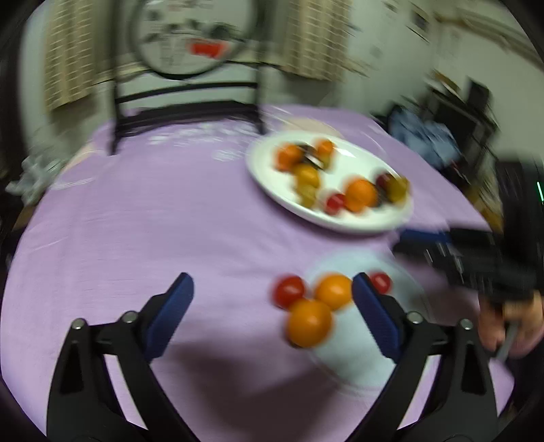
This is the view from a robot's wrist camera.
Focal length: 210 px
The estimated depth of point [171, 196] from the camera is 25.6 cm.
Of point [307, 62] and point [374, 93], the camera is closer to point [307, 62].
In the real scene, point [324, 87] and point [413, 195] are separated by 101.8 cm, point to point.
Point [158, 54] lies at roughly 30.8 cm from the camera.
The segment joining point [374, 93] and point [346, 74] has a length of 27.4 cm.
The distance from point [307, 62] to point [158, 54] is 68.7 cm.
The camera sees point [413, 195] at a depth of 32.9 cm.
